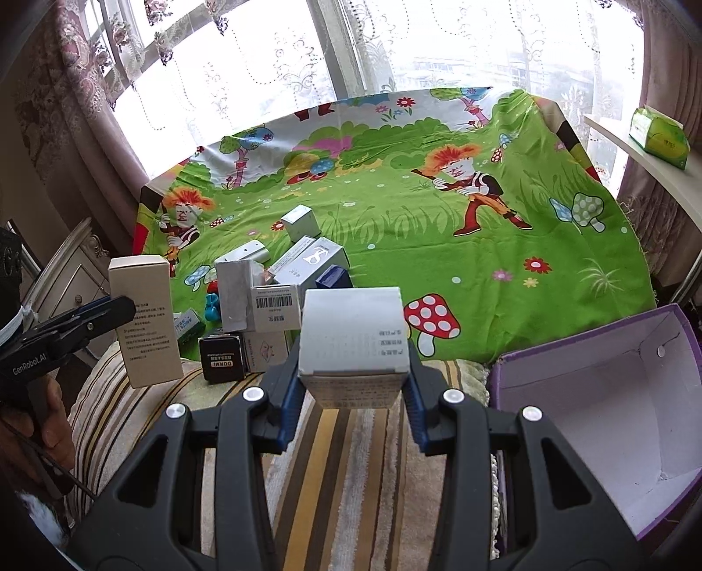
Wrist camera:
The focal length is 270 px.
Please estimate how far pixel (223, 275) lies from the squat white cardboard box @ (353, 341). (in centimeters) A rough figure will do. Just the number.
18

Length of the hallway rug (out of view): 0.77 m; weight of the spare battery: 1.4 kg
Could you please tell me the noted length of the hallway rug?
0.77 m

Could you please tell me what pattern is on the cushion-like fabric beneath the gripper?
It has stripes in shades of brown, tan and cream.

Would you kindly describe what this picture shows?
A dark gripper holds a small white box above striped fabric, with a pile of small boxes, a colourful cartoon cloth, an open bin and a curtained window beyond, while a hand at the left operates another gripper holding a box.

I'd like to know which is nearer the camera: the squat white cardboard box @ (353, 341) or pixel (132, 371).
squat white cardboard box @ (353, 341)

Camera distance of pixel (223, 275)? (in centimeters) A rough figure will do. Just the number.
22

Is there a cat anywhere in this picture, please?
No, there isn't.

